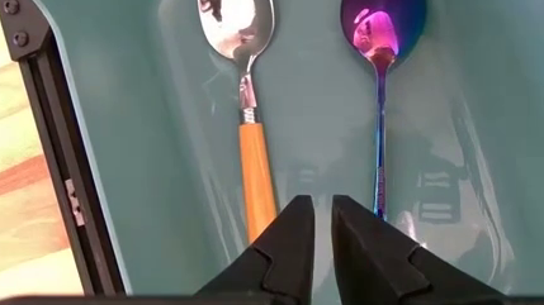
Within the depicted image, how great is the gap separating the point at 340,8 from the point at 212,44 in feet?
0.236

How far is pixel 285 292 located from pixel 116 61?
0.173m

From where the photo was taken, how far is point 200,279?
0.209 meters

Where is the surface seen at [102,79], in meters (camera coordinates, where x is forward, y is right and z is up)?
(0.187, -0.076, 0.033)

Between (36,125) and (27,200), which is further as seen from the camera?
(27,200)

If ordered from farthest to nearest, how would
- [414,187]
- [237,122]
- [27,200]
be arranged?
[27,200]
[237,122]
[414,187]

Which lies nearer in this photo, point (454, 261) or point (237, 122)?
point (454, 261)

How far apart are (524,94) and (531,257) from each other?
81 millimetres

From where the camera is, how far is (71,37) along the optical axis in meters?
0.176

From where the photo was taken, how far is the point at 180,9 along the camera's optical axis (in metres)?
0.237

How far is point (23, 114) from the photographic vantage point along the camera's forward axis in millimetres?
265

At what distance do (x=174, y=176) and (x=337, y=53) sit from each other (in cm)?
10.8

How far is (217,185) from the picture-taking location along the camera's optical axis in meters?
0.232

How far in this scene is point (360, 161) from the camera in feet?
0.706

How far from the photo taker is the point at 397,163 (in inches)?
8.31

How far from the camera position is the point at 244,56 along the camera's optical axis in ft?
0.738

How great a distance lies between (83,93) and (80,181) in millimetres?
80

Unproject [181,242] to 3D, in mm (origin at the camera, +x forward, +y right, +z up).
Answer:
(205, -44, -44)

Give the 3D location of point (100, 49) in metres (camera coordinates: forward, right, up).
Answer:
(0.191, -0.079, 0.048)

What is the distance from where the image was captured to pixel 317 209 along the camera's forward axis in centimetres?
22.0

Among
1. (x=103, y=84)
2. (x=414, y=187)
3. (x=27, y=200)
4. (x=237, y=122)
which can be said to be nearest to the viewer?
(x=103, y=84)

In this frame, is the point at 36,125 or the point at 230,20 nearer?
the point at 230,20

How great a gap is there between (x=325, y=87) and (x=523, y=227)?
0.390 feet
